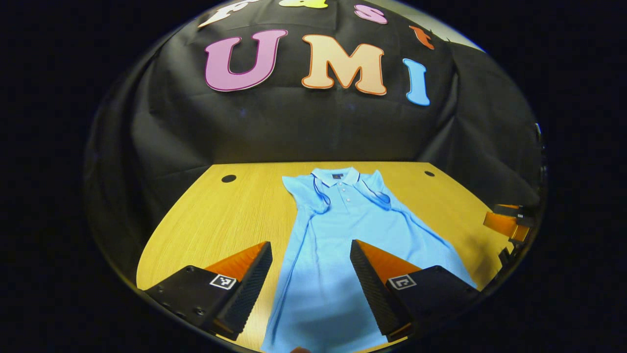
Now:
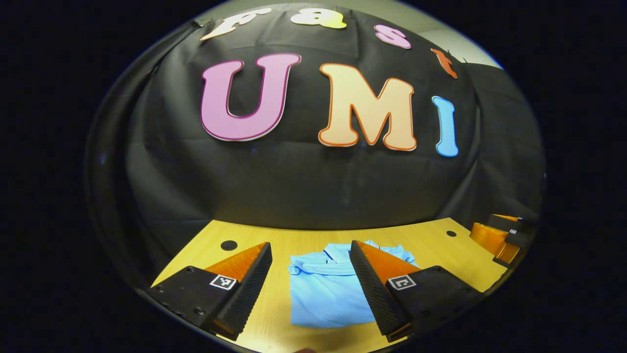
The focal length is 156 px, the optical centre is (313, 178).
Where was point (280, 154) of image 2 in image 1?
[272, 98]
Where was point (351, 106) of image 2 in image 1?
[328, 61]
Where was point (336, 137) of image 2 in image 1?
[316, 82]
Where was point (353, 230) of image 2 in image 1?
[338, 161]
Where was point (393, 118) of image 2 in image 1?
[363, 71]
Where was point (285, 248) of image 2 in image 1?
[278, 174]
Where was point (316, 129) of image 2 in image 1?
[300, 77]
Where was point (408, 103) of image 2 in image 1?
[378, 61]
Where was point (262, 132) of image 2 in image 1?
[257, 82]
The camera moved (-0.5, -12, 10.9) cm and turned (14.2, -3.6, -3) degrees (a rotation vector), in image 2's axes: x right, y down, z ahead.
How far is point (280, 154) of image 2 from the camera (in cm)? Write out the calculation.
In image 1: (272, 98)
Lens distortion: too large to triangulate
Estimated depth ≈ 41.2 cm
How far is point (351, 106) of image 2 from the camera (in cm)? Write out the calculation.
In image 1: (328, 61)
Lens distortion: too large to triangulate
Estimated depth ≈ 38.6 cm
